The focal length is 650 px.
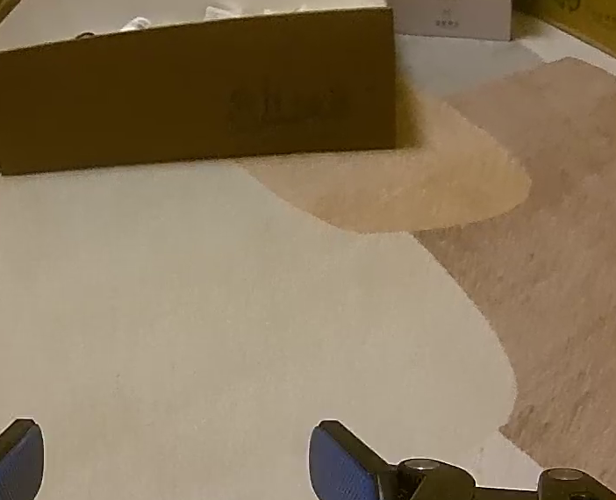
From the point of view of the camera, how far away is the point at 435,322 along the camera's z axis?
0.383 metres

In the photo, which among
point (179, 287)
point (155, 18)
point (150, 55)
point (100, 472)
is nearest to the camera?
point (100, 472)

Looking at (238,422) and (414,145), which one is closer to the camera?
(238,422)

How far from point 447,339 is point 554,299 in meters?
0.077

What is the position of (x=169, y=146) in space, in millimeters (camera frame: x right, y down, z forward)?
(-108, -82, 509)

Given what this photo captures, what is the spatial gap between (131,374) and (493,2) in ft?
1.635

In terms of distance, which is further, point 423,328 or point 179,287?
point 179,287

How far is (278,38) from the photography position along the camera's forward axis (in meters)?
0.443

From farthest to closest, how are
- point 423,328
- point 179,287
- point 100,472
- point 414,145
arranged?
point 414,145, point 179,287, point 423,328, point 100,472

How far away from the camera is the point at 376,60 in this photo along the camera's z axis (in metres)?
0.456

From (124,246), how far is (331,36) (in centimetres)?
20.9

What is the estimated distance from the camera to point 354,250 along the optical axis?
432 millimetres

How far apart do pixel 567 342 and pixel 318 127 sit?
0.244 meters

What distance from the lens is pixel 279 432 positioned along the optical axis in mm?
335

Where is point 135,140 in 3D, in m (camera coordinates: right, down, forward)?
(-0.135, -0.088, 0.503)

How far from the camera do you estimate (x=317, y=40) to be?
1.458 ft

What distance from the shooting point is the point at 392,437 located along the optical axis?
0.328 metres

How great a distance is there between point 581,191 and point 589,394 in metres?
0.180

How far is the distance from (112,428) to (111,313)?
0.290ft

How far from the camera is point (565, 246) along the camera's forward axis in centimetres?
41.9

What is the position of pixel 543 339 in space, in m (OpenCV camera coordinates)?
(0.140, 0.051, 0.367)

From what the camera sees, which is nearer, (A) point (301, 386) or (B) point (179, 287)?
(A) point (301, 386)

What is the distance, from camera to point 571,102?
54.6cm
